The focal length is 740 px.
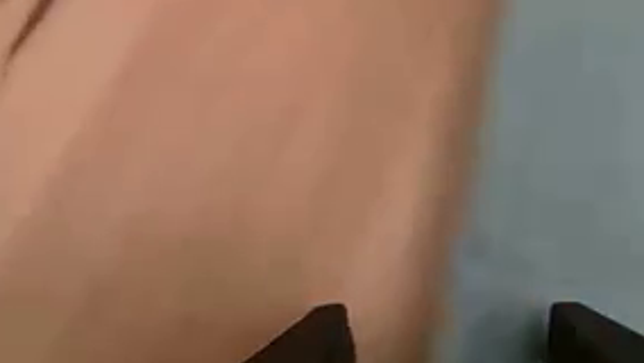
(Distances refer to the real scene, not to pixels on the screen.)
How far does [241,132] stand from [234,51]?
0.039ft

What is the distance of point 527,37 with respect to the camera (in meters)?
0.116

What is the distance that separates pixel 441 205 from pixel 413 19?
0.029 metres

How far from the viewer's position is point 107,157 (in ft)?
0.333

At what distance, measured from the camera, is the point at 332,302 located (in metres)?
0.104

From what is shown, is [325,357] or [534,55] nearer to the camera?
[325,357]

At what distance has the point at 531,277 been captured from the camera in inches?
4.33

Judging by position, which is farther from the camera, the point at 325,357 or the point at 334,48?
the point at 334,48

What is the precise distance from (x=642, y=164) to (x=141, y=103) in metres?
0.079

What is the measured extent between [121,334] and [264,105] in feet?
0.121

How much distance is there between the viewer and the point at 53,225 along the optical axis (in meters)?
0.099

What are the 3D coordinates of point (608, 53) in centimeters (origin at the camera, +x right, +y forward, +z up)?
(4.7, 11.9, 2.1)

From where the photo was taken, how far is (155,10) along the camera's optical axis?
0.106 m

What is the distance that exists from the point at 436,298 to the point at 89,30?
0.061 meters

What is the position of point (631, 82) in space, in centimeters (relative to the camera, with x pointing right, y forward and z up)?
(5.1, 11.9, 1.6)

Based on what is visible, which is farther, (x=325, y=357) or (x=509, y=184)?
(x=509, y=184)

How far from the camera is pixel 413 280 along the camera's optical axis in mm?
107

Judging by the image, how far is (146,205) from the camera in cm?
10.1

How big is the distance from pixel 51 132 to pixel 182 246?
0.023 meters

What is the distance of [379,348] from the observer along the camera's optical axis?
0.104 metres

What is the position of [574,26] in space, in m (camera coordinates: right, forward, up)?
(0.041, 0.118, 0.025)
